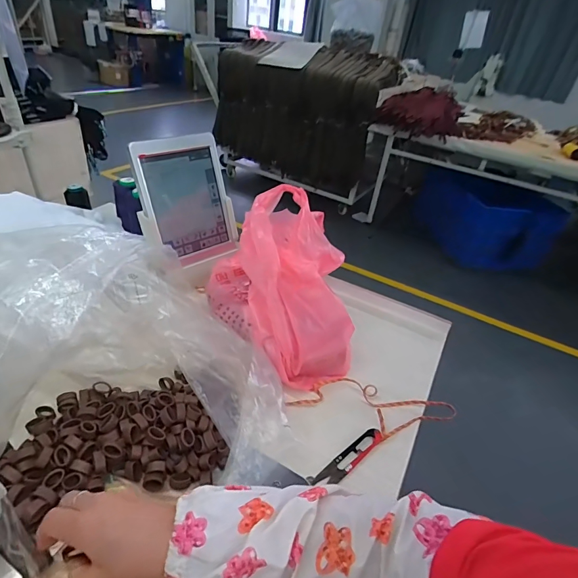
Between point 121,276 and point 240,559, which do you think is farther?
point 121,276

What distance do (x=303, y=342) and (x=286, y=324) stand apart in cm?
3.2

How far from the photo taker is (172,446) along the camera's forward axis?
40.9 centimetres

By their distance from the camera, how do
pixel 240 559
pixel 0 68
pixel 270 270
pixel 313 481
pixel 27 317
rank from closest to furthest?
1. pixel 240 559
2. pixel 27 317
3. pixel 313 481
4. pixel 270 270
5. pixel 0 68

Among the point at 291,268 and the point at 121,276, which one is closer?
the point at 121,276

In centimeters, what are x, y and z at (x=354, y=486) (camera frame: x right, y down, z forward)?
(7.2, 21.7, 41.5)

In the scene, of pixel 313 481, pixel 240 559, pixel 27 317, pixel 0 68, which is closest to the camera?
pixel 240 559

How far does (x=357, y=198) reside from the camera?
112.64 inches

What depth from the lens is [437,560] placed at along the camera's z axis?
0.839ft

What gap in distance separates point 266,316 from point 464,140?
7.303ft

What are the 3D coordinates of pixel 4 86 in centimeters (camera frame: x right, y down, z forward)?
(-55.4, -39.4, 73.6)

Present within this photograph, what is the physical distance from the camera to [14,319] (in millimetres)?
358

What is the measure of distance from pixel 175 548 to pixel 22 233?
0.39 meters

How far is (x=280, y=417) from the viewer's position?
428 millimetres

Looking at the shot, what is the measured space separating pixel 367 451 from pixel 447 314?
79.77 inches

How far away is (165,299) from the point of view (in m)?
0.45

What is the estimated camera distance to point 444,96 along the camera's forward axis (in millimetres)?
2333

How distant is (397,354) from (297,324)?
18.7 centimetres

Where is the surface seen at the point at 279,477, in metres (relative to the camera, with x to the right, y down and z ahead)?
(-0.010, 0.205, 0.412)

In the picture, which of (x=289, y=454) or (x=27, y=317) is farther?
(x=289, y=454)

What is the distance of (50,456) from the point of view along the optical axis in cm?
37.9

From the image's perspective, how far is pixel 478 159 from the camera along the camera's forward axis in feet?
7.67

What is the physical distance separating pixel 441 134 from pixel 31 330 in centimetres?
249.5
